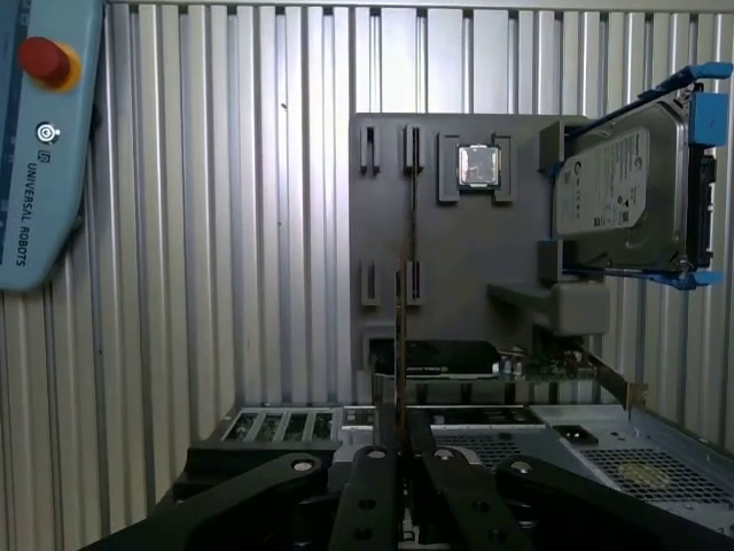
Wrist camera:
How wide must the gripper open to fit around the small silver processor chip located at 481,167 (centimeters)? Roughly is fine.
around 3 cm

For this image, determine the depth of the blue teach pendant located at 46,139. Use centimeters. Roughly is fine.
around 34 cm

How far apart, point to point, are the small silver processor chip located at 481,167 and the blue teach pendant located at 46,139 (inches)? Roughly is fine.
around 13 in

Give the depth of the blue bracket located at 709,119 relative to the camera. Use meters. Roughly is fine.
around 0.23 m

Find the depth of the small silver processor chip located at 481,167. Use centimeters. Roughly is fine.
around 37 cm

